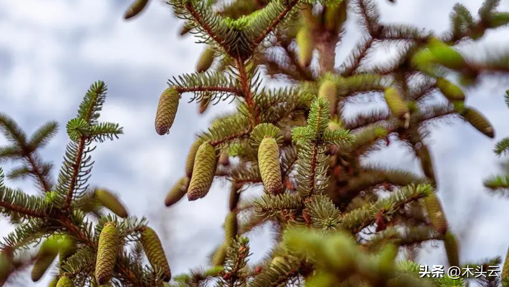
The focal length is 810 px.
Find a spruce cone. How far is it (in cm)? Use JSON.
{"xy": [106, 253], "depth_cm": 92.9}
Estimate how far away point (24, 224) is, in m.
1.01
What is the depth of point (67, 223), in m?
1.02
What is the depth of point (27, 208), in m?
1.00
